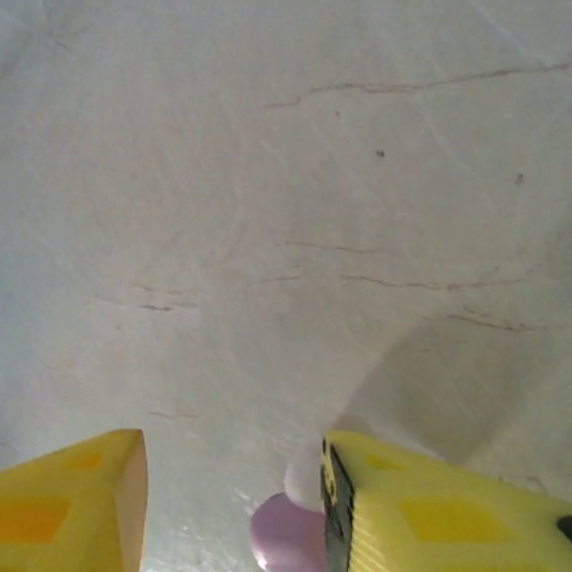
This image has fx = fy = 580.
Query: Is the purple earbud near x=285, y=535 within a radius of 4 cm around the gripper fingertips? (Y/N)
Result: Y
